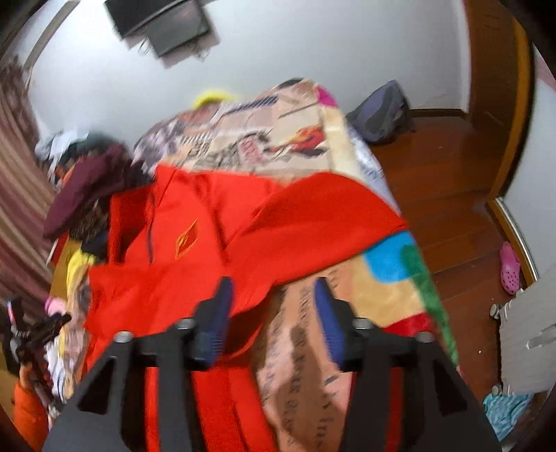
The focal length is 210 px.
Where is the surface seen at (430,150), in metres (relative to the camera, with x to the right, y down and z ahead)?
(0.995, -0.499, 0.997)

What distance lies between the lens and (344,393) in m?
0.127

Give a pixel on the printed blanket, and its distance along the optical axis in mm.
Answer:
(312, 364), 152 mm

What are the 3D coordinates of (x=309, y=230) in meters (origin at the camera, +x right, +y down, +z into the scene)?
(0.043, 0.000, 0.232)

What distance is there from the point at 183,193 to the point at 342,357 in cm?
34.5

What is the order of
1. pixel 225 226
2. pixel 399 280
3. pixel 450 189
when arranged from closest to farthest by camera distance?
pixel 399 280 < pixel 225 226 < pixel 450 189

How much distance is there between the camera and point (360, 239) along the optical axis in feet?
0.743

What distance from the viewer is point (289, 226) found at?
0.234 metres

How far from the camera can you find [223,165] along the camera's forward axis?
0.433 metres

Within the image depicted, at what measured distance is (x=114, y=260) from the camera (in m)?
0.347

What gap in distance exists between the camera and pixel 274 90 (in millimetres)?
623

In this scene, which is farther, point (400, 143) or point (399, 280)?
point (400, 143)

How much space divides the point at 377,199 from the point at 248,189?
0.189 meters

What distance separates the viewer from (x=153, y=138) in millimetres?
640

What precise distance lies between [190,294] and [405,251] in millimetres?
252

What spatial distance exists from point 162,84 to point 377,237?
5.136 feet

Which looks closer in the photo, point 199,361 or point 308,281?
point 199,361

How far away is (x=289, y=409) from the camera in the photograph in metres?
0.129
